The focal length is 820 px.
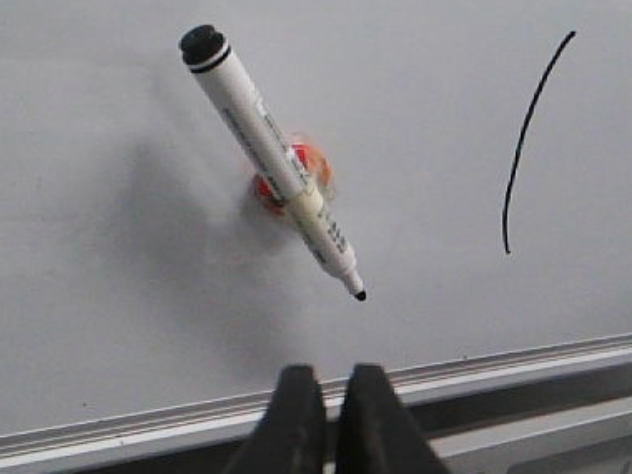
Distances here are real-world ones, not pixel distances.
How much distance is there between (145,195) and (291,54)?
0.237 feet

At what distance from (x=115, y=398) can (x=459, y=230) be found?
164 millimetres

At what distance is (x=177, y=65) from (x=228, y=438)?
0.160m

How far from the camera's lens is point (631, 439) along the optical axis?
1.777 feet

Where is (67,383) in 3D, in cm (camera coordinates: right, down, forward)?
(-9.0, 5.3, 30.5)

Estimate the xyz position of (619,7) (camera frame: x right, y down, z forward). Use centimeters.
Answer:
(13.6, -10.3, 36.2)

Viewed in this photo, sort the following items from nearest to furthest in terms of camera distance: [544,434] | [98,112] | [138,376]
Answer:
[98,112]
[138,376]
[544,434]

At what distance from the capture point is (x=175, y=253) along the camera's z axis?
0.304 metres

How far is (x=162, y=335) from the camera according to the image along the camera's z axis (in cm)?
31.7

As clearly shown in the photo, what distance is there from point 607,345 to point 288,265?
0.756 ft

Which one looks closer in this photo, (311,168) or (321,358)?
(311,168)

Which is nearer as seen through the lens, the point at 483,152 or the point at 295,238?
the point at 295,238

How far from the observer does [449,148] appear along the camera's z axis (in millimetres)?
349

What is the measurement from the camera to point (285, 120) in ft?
0.993

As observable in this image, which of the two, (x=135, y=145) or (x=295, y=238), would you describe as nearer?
(x=135, y=145)

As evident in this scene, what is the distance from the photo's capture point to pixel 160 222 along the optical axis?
0.970ft

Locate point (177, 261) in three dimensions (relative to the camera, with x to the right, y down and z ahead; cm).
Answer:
(-5.1, 0.9, 30.6)

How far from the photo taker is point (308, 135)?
310 millimetres

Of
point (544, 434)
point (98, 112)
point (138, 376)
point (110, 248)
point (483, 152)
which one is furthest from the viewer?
point (544, 434)

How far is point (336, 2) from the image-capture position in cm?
29.2

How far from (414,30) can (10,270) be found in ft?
0.559

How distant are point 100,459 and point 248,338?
0.071 meters

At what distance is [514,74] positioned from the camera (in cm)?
34.8
